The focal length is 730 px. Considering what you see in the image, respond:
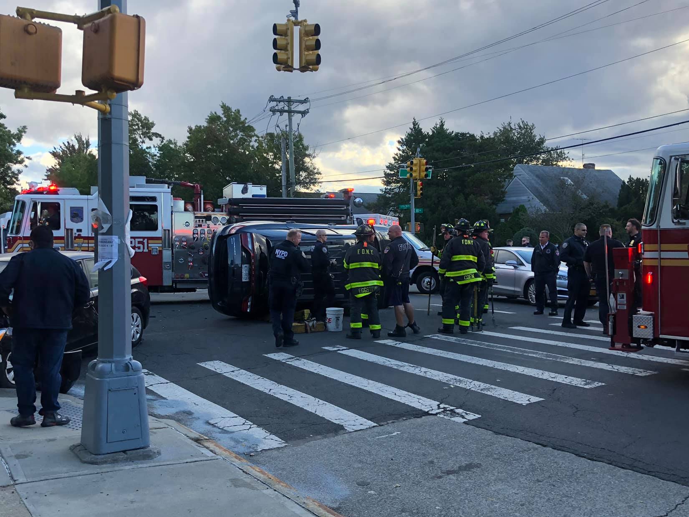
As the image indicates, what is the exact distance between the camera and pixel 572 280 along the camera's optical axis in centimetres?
1393

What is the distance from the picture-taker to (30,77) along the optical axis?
494 centimetres

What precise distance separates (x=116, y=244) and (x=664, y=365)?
7.40m

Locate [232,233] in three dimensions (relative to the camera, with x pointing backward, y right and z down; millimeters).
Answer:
(-14040, -2161, -479)

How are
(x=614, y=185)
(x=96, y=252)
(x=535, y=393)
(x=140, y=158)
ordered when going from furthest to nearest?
(x=614, y=185), (x=140, y=158), (x=535, y=393), (x=96, y=252)

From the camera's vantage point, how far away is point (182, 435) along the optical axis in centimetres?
639

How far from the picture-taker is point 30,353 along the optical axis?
21.2 feet

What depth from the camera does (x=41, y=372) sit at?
6.56 metres

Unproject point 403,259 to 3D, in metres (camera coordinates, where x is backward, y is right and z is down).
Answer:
(-12.68, 1.03, 0.01)

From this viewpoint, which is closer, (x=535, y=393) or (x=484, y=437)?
(x=484, y=437)

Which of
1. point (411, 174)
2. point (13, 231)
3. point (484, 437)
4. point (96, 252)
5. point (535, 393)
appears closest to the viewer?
point (96, 252)

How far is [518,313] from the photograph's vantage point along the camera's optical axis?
53.3 feet

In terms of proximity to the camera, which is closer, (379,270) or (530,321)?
(379,270)

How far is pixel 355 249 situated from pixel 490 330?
3.03 m

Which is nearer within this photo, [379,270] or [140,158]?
[379,270]

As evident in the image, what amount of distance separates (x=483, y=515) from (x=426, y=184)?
5364cm

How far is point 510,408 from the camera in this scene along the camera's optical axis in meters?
7.62

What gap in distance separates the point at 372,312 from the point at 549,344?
2879 mm

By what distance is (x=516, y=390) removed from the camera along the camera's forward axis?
8.37 m

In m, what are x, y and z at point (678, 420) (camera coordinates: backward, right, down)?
(-7.00, 3.17, 1.54)

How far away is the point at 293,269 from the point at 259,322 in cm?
364

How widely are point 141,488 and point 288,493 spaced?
39.7 inches

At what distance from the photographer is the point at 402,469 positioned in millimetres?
5845
